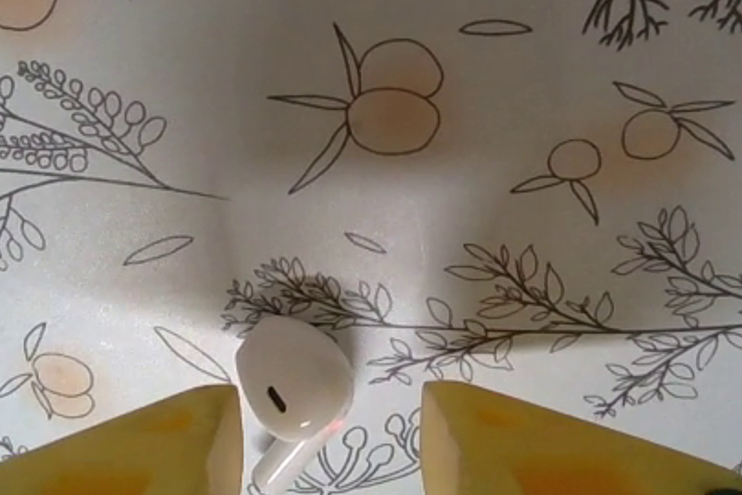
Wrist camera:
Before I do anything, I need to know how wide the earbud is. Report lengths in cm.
1.4 cm

